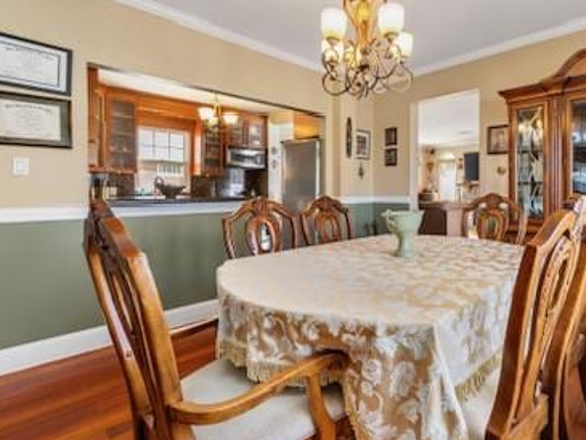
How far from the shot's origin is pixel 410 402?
95 centimetres

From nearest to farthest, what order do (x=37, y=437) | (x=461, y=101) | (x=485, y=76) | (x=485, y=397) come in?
(x=485, y=397), (x=37, y=437), (x=485, y=76), (x=461, y=101)

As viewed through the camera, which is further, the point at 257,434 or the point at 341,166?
the point at 341,166

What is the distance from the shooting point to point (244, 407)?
2.86 ft

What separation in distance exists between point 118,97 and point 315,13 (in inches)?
134

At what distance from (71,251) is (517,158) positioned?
3.30m

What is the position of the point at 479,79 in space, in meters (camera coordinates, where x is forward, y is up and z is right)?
(3.31, 1.41, 1.88)

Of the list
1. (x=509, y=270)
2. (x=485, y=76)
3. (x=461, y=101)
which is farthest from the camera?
(x=461, y=101)

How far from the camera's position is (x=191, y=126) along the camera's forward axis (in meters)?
6.07

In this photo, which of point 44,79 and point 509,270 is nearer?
point 509,270

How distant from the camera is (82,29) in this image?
8.61 feet

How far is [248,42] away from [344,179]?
5.53 feet

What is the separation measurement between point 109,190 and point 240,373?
2836mm

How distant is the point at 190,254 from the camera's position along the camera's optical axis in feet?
10.7

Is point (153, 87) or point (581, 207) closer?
point (581, 207)

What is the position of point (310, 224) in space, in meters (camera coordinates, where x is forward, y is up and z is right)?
(2.55, -0.01, 0.16)

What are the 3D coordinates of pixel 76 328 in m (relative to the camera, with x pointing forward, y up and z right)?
(2.77, -0.67, -1.32)

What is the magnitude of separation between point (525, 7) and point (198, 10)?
2.47 meters

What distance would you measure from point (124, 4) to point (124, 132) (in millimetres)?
2813

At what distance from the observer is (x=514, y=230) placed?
2.51m

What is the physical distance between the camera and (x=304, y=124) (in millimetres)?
5201

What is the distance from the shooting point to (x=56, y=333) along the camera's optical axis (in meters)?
2.71

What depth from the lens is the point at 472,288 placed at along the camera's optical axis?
3.81 ft
